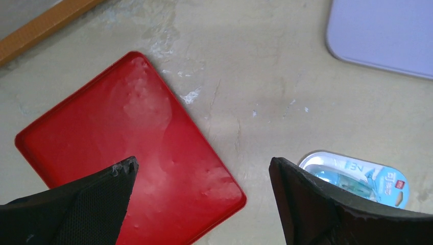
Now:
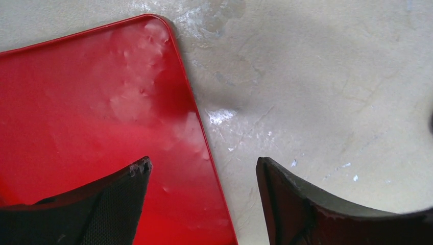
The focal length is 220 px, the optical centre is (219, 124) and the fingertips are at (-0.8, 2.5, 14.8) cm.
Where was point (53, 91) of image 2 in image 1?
[93, 114]
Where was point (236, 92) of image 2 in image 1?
[194, 78]
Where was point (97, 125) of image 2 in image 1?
[120, 127]
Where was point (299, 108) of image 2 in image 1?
[237, 74]
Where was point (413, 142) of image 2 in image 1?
[329, 68]
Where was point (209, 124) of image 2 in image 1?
[186, 105]
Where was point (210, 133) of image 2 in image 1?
[189, 111]
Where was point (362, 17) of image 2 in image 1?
[243, 12]
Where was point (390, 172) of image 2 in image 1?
[329, 96]
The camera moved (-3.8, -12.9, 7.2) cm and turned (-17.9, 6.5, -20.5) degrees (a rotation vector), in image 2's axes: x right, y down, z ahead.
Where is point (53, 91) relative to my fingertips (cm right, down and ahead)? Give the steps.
Same point in image 1: (93, 114)
Lens distortion: small
Corrected for the turn = (93, 114) rotated by (17.9, -6.5, 20.5) degrees = (69, -19)
Parallax in y = -19 - 91 = -110 px
Pixels from centre = -19 - 124 = -143 px
Depth = (focal length * move down - pixels from centre * move ahead) / parallax = (220 * (-12.9) - (-143) * 7.2) / (-110) = (-2838 - (-1029.6)) / (-110) = -1808.4 / (-110) = 16.4 cm
Right of the camera ≈ -12.5 cm
Down from the camera ≈ -2.5 cm
From the fingertips = (right, down, depth) - fingertips = (-12.5, -2.5, 16.4) - (-0.8, 2.5, 14.8) = (-11.7, -5.0, 1.6) cm
Would the fingertips close on that exact spot? no
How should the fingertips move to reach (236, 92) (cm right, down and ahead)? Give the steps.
Same point in image 1: (194, 78)
Lens distortion: small
Corrected for the turn = (194, 78) rotated by (17.9, -6.5, 20.5) degrees = (198, -14)
Parallax in y = -14 - 92 = -106 px
Pixels from centre = -14 - 124 = -138 px
Depth = (focal length * move down - pixels from centre * move ahead) / parallax = (220 * (-12.9) - (-138) * 7.2) / (-106) = (-2838 - (-993.6)) / (-106) = -1844.4 / (-106) = 17.4 cm
Right of the camera = (x - centre x) * depth / focal length = (236 - 219) * 17.4 / 220 = 1.3 cm
Down from the camera = (y - centre y) * depth / focal length = (92 - 124) * 17.4 / 220 = -2.5 cm
From the fingertips = (right, down, depth) - fingertips = (1.3, -2.5, 17.4) - (-0.8, 2.5, 14.8) = (2.1, -5.0, 2.6) cm
Would the fingertips close on that exact spot? no
